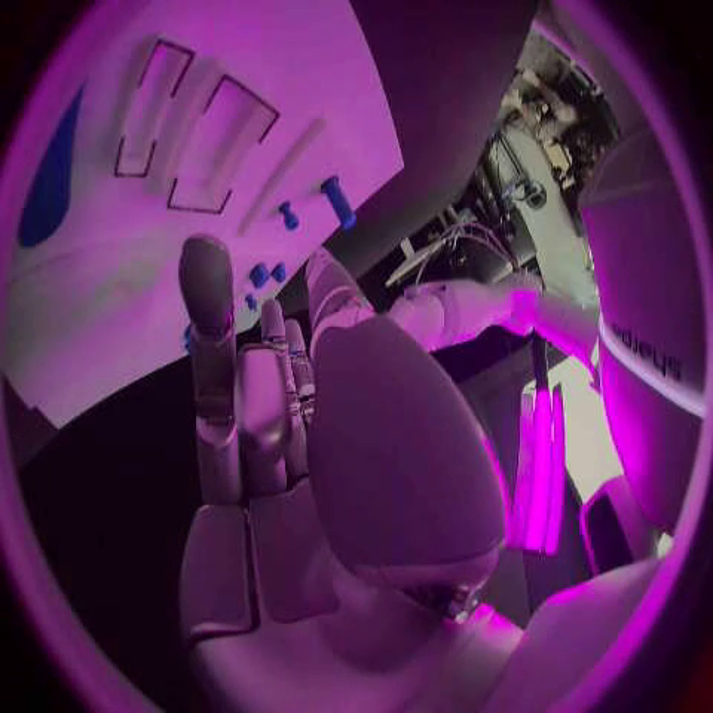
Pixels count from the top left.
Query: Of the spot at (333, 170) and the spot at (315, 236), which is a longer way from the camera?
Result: The spot at (315, 236).
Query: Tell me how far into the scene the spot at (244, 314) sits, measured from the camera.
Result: Approximately 32.6 centimeters.
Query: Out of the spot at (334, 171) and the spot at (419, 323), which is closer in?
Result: The spot at (334, 171).
